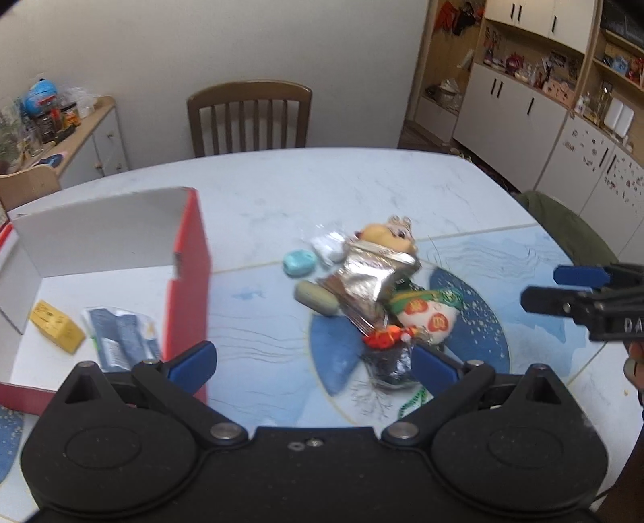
- The wooden chair located at (x=249, y=91) and the blue sachet located at (x=121, y=338): which is further from the camera?
= wooden chair
- whats closer to the camera the pale green tube located at (x=316, y=304) or the open red box located at (x=189, y=282)
= open red box
- Depth to the crumpled silver bag located at (x=370, y=274), please. Answer in cm. A rough figure will do. Number only.
= 31
- How far off is the round teal case located at (x=299, y=262) from the open red box located at (x=189, y=282)? Answer in cm. A rough figure will do. Number only.
= 14
- distance from camera to the red charm located at (x=384, y=338)? Answer in cm. A rough figure will do. Number only.
= 27
- Compared to the yellow doll located at (x=384, y=235), how much farther from the lens is the worktop located at (x=403, y=189)? Answer in cm. A rough figure will do. Number only.
= 17
- Does the camera see the small foil packet located at (x=393, y=364) at a greater distance than the round teal case located at (x=299, y=262)?
= No.
- Need the closer of point (x=382, y=384) and point (x=272, y=114) to the camera.
= point (x=382, y=384)
